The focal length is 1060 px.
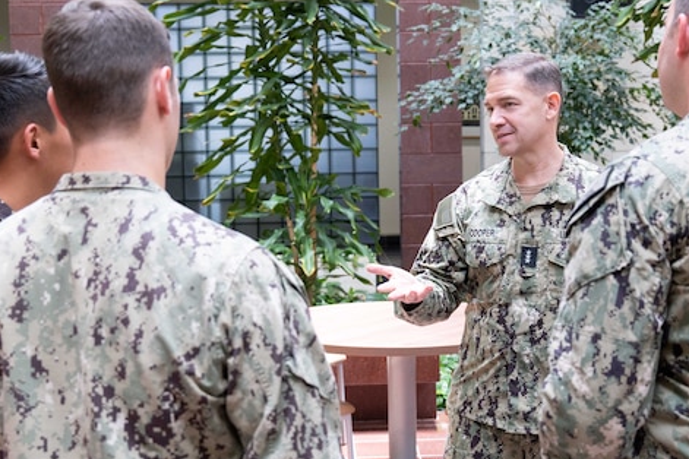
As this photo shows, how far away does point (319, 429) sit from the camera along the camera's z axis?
4.51 feet

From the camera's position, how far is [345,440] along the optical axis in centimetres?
459

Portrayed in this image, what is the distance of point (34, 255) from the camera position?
1.41m

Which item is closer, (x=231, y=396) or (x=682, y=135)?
(x=231, y=396)

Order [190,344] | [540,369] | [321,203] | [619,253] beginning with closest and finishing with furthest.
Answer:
[190,344], [619,253], [540,369], [321,203]

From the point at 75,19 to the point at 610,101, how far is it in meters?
5.33

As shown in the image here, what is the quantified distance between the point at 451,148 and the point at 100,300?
21.6ft

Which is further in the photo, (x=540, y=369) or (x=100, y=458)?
(x=540, y=369)

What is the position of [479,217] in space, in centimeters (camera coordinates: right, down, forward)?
(38, -4, 298)

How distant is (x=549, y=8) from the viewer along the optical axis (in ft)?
21.8

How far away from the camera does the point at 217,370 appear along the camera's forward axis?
4.39 ft

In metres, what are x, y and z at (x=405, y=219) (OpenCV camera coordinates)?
(0.46, -0.07, 7.85)

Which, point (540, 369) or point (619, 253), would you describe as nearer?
point (619, 253)

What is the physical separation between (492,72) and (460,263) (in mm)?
571

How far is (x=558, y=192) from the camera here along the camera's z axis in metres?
2.93

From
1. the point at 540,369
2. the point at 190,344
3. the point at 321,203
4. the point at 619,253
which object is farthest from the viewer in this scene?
the point at 321,203

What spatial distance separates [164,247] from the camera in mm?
1355

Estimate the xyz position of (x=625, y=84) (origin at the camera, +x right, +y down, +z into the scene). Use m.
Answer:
(1.85, -0.96, 6.90)

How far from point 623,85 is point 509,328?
3974 mm

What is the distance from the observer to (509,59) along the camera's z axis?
307 cm

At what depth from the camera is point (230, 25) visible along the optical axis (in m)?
5.55

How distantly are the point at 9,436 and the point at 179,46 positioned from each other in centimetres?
995

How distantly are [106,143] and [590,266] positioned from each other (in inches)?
29.2
